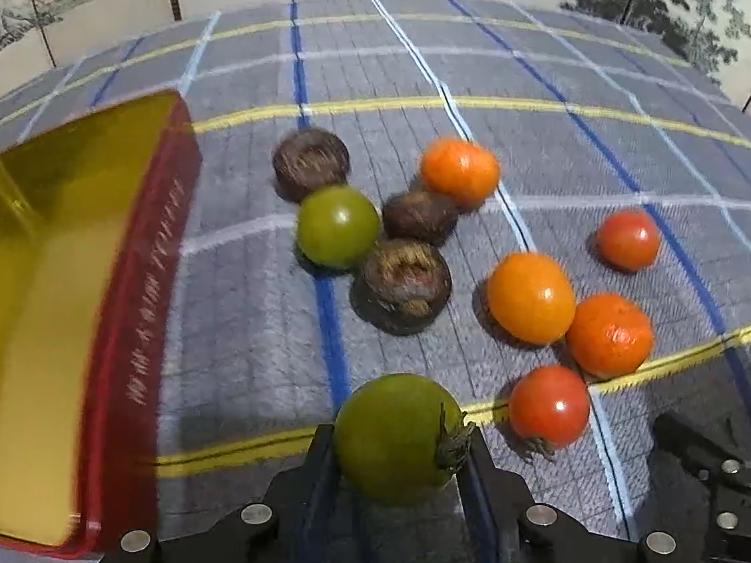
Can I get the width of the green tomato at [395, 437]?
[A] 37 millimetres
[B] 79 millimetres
A
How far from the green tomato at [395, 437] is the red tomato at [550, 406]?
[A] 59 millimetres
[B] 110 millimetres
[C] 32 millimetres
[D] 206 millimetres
A
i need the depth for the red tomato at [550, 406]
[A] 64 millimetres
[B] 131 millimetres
B
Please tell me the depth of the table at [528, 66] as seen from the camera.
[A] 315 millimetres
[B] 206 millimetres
A
